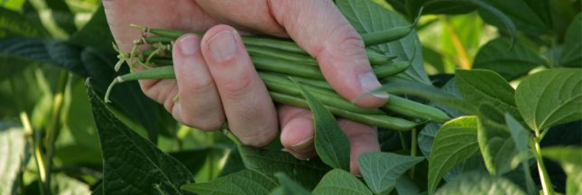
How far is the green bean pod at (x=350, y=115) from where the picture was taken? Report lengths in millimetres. about 726 mm
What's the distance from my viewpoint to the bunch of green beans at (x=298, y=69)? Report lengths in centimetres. about 73.0 cm
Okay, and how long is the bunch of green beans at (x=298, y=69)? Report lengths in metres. about 0.158 m
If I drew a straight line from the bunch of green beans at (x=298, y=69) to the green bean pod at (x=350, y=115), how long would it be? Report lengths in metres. about 0.033 m
